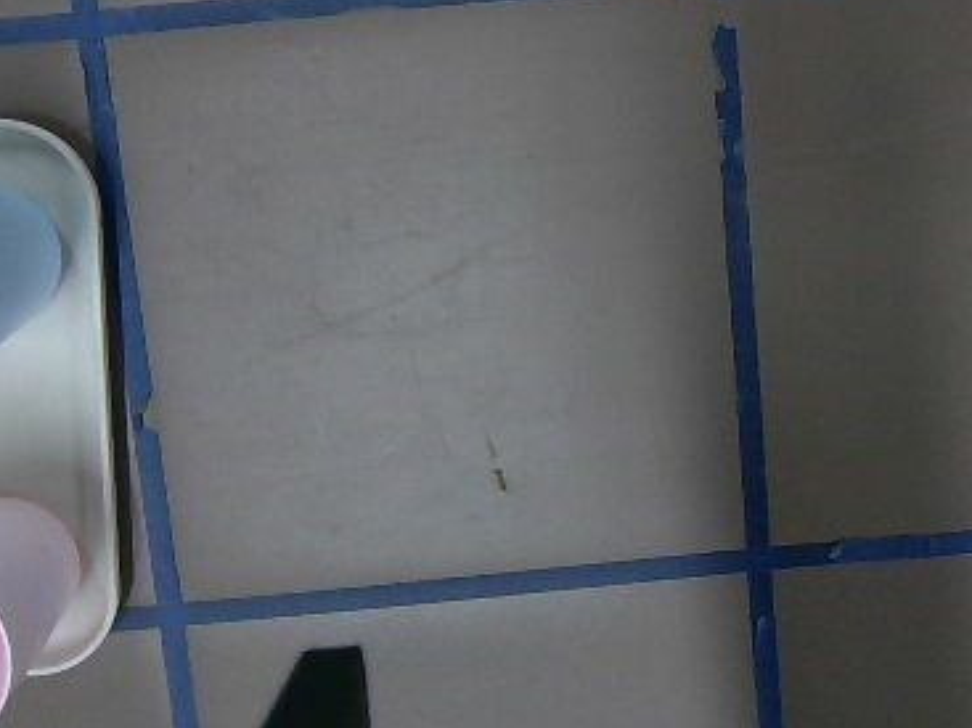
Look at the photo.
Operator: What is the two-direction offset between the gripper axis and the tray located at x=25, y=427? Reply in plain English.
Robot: In the gripper's frame, pointing the fingers straight at the tray located at x=25, y=427 calls for a shift of 261mm to the left and 60mm down.
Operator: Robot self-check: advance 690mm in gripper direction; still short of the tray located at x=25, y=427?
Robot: No.
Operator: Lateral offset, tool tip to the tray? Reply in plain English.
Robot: The off-center distance of the tray from the gripper centerline is 261mm to the left.
